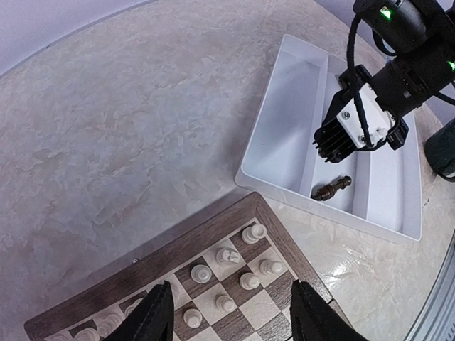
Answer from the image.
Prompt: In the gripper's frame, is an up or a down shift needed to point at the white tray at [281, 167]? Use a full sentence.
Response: In the tool frame, pointing straight at the white tray at [281, 167] requires the gripper to move down.

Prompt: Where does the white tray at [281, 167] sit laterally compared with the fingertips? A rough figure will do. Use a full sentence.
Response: The left/right gap between the gripper fingers and the white tray at [281, 167] measures 64 mm right.

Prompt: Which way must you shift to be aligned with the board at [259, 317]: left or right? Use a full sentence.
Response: To line up with the board at [259, 317], the gripper must shift right.

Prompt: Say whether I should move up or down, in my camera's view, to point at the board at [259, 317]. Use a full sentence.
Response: To line up on the board at [259, 317], the camera view shows the gripper should go down.

